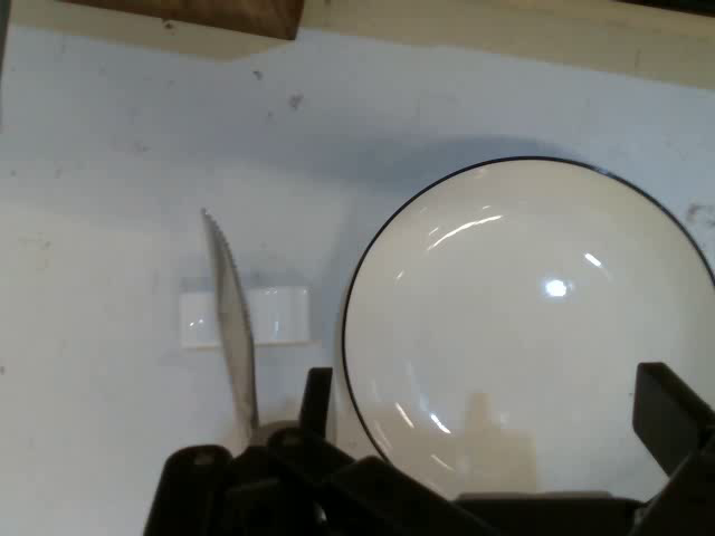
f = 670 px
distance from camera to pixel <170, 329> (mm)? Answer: 387 mm or so.
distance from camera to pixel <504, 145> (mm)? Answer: 373 mm or so.
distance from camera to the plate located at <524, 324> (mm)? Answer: 360 mm or so.
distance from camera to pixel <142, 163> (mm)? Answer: 400 mm or so.
